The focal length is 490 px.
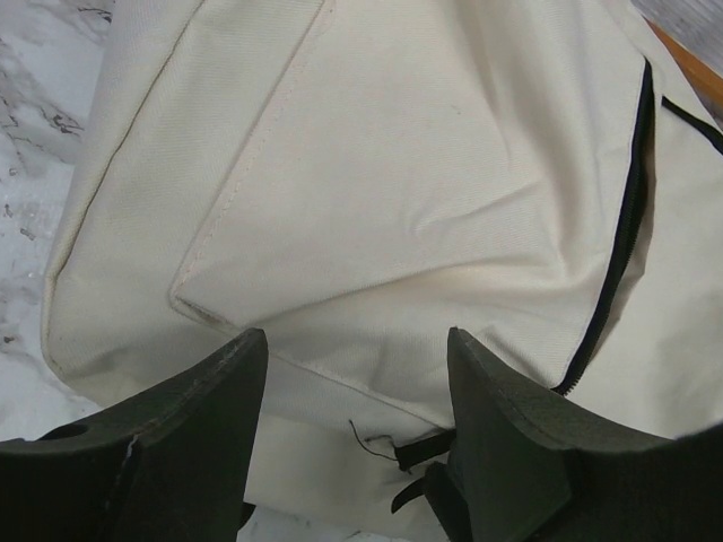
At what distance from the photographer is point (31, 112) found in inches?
9.00

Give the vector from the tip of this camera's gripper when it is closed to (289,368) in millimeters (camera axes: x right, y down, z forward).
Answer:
(-26, 17, 38)

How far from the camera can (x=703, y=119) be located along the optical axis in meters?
0.320

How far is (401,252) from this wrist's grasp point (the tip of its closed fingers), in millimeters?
48

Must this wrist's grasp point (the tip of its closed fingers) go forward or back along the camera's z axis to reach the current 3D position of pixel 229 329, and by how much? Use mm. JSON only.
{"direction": "forward", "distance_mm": 24}

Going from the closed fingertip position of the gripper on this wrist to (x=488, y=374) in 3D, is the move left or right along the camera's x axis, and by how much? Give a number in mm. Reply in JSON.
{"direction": "right", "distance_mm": 29}

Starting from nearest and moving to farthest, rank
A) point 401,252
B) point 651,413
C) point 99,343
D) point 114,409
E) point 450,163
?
point 114,409, point 99,343, point 401,252, point 450,163, point 651,413

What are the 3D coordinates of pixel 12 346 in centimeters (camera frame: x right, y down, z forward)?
(-15.6, 3.4, 22.3)

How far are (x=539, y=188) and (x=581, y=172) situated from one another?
0.021 meters

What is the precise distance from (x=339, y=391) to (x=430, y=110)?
0.407 ft

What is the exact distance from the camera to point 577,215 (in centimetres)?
22.3

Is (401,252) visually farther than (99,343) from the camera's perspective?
Yes

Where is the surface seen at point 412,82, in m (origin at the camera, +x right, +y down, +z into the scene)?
(0.022, -0.079, 0.207)

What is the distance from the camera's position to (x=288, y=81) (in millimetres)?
185

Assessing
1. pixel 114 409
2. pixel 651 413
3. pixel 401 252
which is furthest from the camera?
pixel 651 413

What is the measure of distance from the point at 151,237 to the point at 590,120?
0.642 ft

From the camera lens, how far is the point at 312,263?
172mm

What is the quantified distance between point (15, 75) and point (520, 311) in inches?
9.80

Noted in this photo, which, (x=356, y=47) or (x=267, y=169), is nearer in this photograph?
(x=267, y=169)

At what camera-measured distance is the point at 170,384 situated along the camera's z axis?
0.329 ft

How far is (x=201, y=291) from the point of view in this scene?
162mm

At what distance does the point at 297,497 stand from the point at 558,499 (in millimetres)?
199

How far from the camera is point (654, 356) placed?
1.001 feet

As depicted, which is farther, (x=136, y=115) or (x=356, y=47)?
(x=356, y=47)

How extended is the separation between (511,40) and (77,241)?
0.187 metres

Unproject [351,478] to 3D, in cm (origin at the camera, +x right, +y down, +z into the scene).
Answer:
(-0.4, 10.1, 23.6)

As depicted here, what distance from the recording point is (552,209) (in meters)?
0.224
